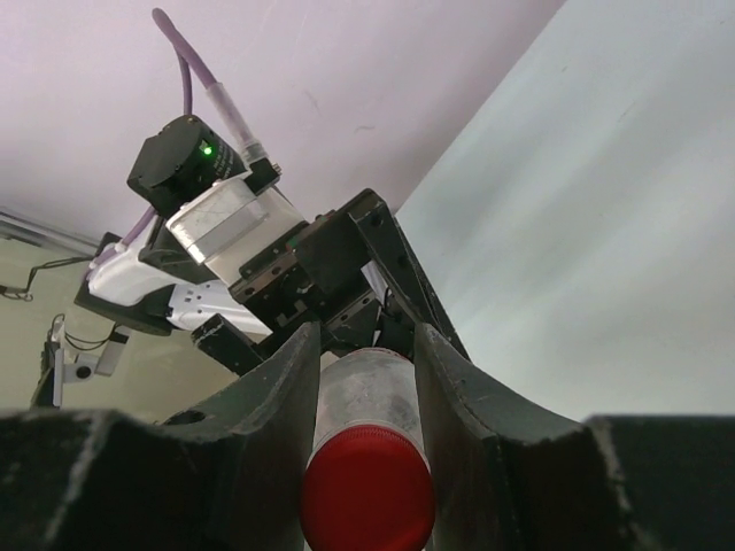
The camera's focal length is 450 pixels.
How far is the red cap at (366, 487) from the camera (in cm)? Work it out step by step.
True size ≈ 2.7 cm
Endpoints: (303, 487), (431, 487)
Size in pixels = 431 - 303 = 128 px
Distance from the camera = focal length * true size / size in pixels = 450 * 2.7 / 128 = 9.5 cm
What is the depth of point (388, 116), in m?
0.743
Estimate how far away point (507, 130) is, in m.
0.639
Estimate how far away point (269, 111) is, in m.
0.698
